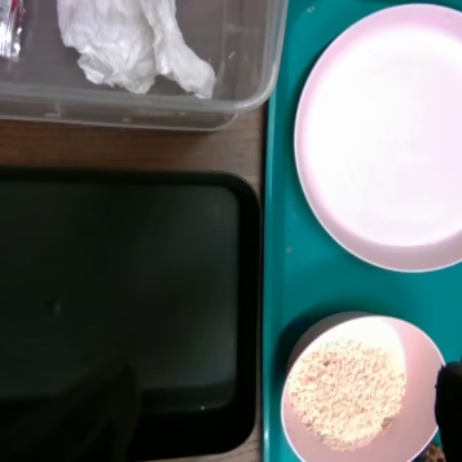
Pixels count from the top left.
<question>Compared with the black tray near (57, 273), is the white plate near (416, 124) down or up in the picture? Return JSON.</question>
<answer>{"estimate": "up"}</answer>
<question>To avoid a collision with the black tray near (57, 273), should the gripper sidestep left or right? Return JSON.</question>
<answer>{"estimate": "right"}</answer>
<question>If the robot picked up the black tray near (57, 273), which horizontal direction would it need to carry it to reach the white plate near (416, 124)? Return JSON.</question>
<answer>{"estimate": "right"}</answer>
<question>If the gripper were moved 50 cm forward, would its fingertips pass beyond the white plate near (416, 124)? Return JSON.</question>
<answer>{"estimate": true}</answer>
